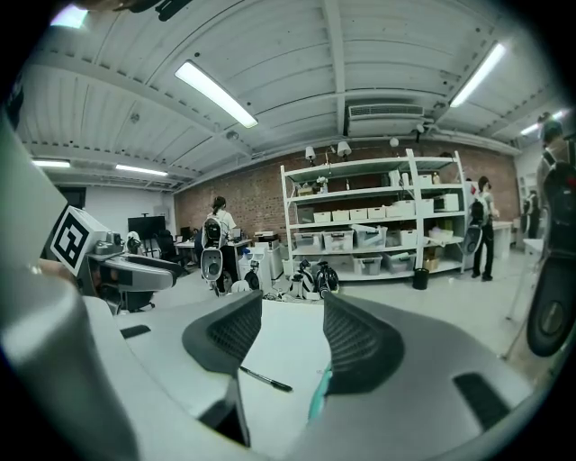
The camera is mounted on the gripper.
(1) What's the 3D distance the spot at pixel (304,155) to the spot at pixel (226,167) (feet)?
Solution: 6.8 ft
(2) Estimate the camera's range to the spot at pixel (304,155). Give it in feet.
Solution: 8.5 ft
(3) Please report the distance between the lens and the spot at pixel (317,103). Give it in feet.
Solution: 5.4 ft
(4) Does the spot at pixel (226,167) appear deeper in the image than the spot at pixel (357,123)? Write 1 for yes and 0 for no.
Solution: 1
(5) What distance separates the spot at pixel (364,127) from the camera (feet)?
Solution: 5.9 ft
